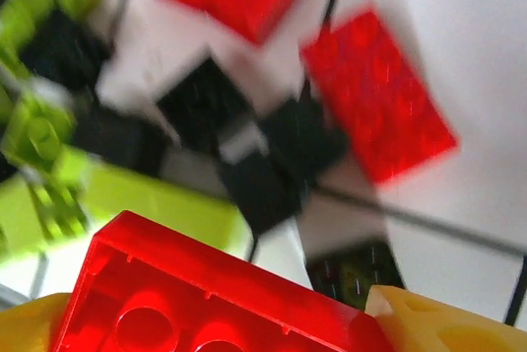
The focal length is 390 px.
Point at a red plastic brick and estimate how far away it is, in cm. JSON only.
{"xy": [372, 91], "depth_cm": 14.2}
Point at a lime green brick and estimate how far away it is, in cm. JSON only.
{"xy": [39, 127], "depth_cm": 17.8}
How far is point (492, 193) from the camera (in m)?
0.15
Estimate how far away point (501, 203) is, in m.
0.15
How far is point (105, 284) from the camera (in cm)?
8.3
